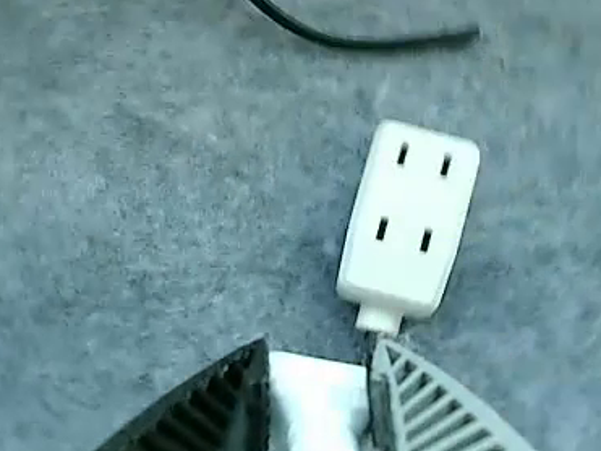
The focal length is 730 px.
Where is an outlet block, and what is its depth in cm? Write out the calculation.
Pixel: (410, 221)
Opposite edges: (378, 332), (431, 130)
Span in the image = sqrt((431 - 378)^2 + (332 - 130)^2) = 209 px
Physical span ≈ 5.8 cm
Distance from the camera = focal length * physical span / span in the image = 730 * 5.8 / 209 = 20.3 cm
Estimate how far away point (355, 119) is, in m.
0.22
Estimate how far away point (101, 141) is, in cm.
21.4
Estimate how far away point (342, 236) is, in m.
0.22
